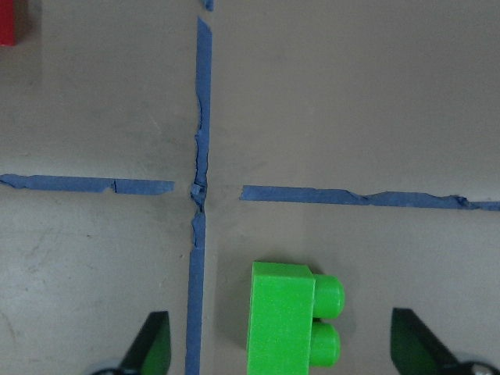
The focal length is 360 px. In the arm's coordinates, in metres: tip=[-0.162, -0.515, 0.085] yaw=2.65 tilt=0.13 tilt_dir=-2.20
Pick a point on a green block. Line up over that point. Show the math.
Green block: at (287, 343)
Where the gripper would land: (270, 285)
Error right in the picture ≈ 0.009 m
Error up in the picture ≈ -0.035 m
Picture right, in the arm's axes = (cos(yaw), sin(yaw)) = (cos(2.65), sin(2.65)) = (-0.882, 0.472)
Picture up, in the arm's axes = (-sin(yaw), cos(yaw)) = (-0.472, -0.882)
Move = error right · picture right + error up · picture up = 0.009 · (-0.882, 0.472) + (-0.035) · (-0.472, -0.882) = (0.009, 0.035) m
Goal = tip + move = (-0.162, -0.515) + (0.009, 0.035) = (-0.153, -0.480) m
Length of the move = √(0.009² + 0.035²) = 0.036 m
Lined up before moving (within 0.02 m)? 0.036 ≥ 0.02, so no
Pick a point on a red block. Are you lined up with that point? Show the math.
Red block: at (8, 39)
Where the gripper would land: (270, 285)
Error right in the picture ≈ -0.165 m
Error up in the picture ≈ 0.159 m
Picture right, in the arm's axes = (cos(yaw), sin(yaw)) = (cos(2.65), sin(2.65)) = (-0.882, 0.472)
Picture up, in the arm's axes = (-sin(yaw), cos(yaw)) = (-0.472, -0.882)
Move = error right · picture right + error up · picture up = -0.165 · (-0.882, 0.472) + 0.159 · (-0.472, -0.882) = (0.070, -0.218) m
Goal = tip + move = (-0.162, -0.515) + (0.070, -0.218) = (-0.092, -0.733) m
Length of the move = √(0.070² + (-0.218)²) = 0.229 m
Lined up (within 0.02 m)? 0.229 ≥ 0.02, so no
